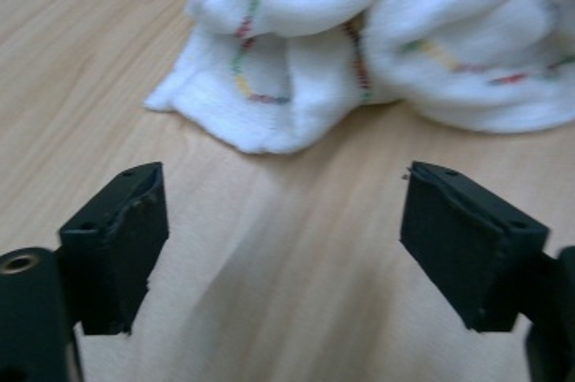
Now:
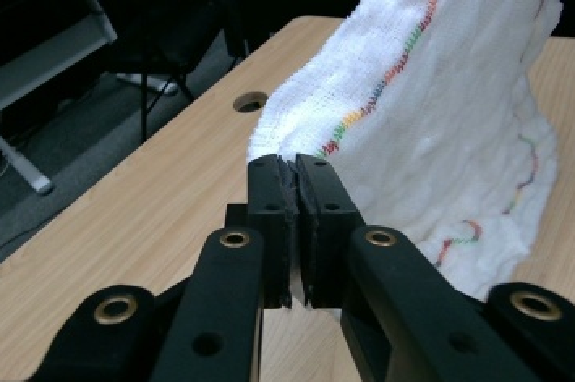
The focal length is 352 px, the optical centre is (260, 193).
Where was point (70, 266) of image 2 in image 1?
out of view
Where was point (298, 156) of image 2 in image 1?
moved
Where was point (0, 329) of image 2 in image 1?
out of view
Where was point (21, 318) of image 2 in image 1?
out of view
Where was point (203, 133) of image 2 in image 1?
out of view
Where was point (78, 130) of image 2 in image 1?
out of view
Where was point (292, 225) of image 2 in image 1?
on the gripper
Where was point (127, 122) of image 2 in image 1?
out of view
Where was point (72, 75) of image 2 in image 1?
out of view
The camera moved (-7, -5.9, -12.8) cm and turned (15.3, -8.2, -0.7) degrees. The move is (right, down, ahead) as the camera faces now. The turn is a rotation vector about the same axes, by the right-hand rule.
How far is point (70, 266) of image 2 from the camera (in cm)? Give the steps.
Match in image 1: out of view, so can't triangulate
Depth by eye ≈ 35.2 cm
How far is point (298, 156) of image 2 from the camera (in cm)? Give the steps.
Match in image 1: it moved, so can't triangulate
Depth by eye ≈ 10.5 cm
